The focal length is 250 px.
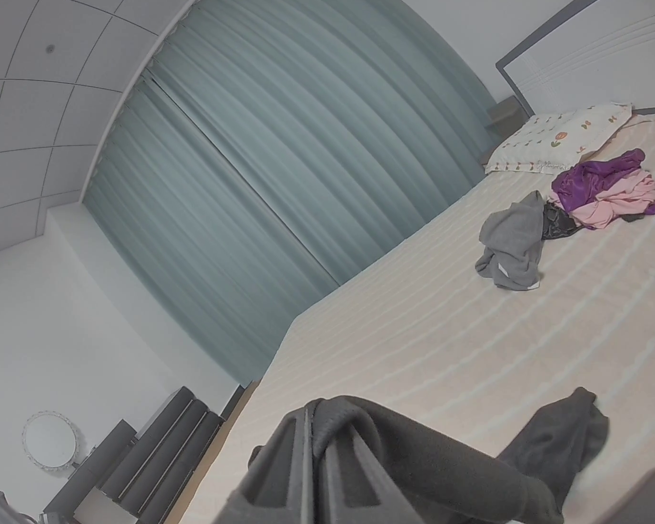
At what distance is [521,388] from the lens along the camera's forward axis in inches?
11.74

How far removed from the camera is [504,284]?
1.612 feet

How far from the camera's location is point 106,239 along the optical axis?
6.885ft

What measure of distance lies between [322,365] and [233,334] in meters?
1.70

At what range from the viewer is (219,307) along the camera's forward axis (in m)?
2.15

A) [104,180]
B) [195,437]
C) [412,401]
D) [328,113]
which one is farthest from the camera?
[104,180]

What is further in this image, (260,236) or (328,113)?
(260,236)

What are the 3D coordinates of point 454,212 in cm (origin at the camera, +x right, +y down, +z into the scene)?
(63.3, -25.4, 116.4)

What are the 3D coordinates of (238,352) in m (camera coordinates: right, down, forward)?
(-0.899, 0.910, 2.302)

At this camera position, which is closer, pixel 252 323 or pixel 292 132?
pixel 292 132

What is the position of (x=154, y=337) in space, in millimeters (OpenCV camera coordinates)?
(-1676, 711, 1991)

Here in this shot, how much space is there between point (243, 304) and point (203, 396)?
3.432 ft

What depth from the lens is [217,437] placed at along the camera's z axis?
1.80 m

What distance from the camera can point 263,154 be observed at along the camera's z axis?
165.8cm

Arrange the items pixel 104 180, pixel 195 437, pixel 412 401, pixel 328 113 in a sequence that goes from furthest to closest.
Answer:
pixel 104 180, pixel 195 437, pixel 328 113, pixel 412 401

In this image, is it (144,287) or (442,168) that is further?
(144,287)

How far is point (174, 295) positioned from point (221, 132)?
1.60m

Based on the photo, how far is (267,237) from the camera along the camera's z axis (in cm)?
185.2

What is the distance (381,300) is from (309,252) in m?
0.99

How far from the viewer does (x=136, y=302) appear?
79.81 inches

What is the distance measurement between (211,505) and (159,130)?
2.45 metres

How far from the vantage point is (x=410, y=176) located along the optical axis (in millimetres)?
1574

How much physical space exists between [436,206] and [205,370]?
2.58 metres
